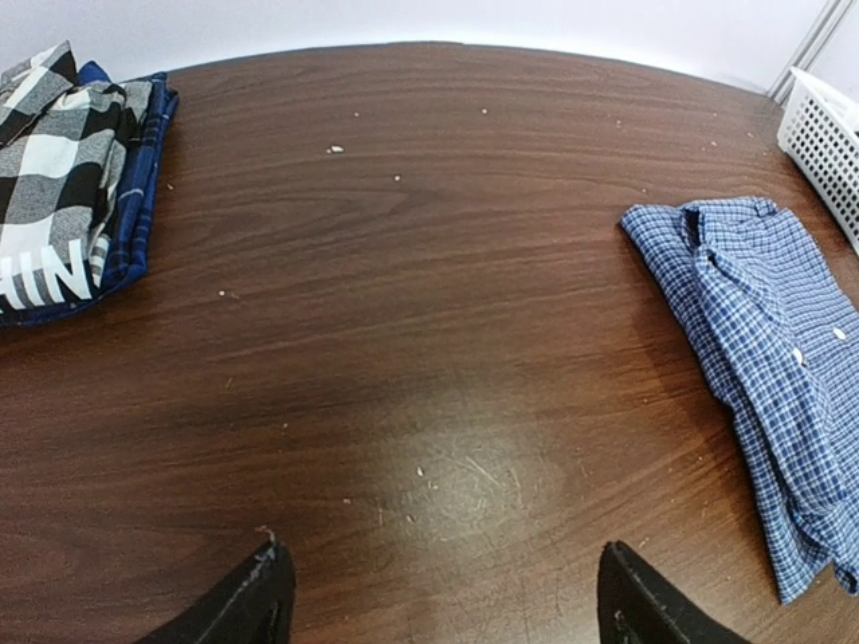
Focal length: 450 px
Is the black-and-white plaid shirt at (x=67, y=133) closest to the left or right edge of the photo?
left
Would the cloth at (x=759, y=305) be left of centre in a horizontally flipped copy of this image?
yes
